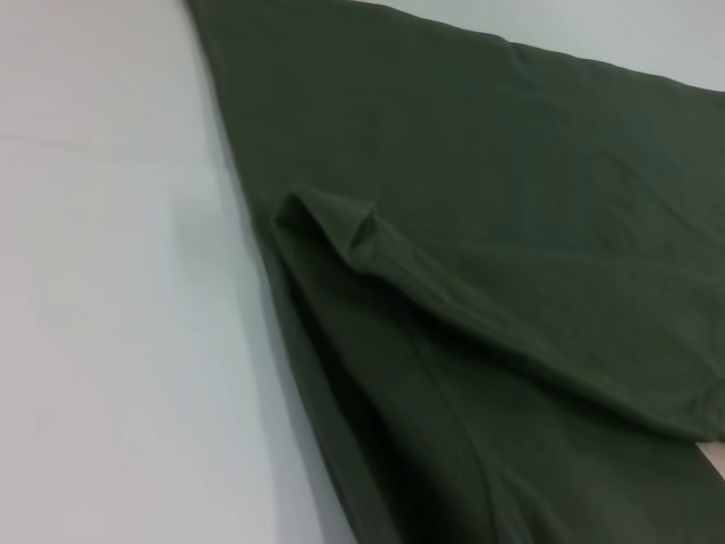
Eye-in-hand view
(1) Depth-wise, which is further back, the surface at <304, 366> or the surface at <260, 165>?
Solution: Farther: the surface at <260, 165>
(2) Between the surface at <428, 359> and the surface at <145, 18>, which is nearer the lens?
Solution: The surface at <428, 359> is closer to the camera.
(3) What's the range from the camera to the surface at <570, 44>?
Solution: Its depth is about 561 mm.
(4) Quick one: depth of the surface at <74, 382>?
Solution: Its depth is about 205 mm.
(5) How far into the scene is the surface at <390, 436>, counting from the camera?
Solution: About 225 mm from the camera.
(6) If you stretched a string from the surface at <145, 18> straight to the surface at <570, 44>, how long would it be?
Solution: Around 349 mm, point to point.
